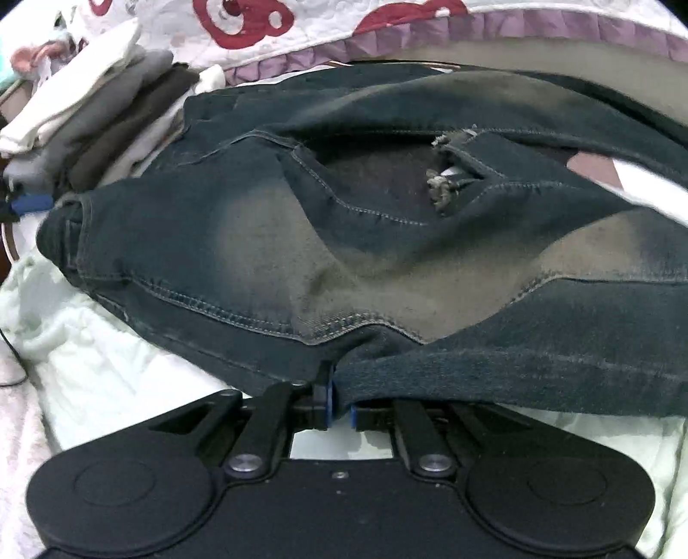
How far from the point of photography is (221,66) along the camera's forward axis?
499 mm

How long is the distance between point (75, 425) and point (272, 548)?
310 millimetres

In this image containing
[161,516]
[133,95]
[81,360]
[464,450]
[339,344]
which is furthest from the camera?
[133,95]

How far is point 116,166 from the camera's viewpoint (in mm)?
401

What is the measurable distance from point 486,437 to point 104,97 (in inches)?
24.77

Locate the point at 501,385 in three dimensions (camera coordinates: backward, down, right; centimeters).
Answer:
(-8.7, 2.5, 5.1)

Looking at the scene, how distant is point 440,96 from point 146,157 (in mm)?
459

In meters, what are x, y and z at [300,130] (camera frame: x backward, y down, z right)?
(-0.294, -0.179, -0.038)

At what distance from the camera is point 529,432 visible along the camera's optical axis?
62 mm

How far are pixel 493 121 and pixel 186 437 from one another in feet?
1.177

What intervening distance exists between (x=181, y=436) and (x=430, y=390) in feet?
0.233

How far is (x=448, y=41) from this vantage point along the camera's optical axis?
0.359 m

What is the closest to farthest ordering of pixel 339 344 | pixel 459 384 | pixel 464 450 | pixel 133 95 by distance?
pixel 464 450
pixel 459 384
pixel 339 344
pixel 133 95

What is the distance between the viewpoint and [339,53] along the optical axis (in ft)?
1.488

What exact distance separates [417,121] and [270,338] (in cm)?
25.6

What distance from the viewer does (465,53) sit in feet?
1.195

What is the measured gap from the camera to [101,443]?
0.054 m

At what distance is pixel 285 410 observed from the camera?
0.083 meters

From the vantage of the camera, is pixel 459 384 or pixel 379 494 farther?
pixel 459 384

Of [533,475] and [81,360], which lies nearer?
[533,475]

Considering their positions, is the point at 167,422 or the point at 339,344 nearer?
the point at 167,422

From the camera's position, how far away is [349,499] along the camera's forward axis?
0.162 feet

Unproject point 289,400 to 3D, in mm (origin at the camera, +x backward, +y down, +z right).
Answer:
(-90, 28, -14)
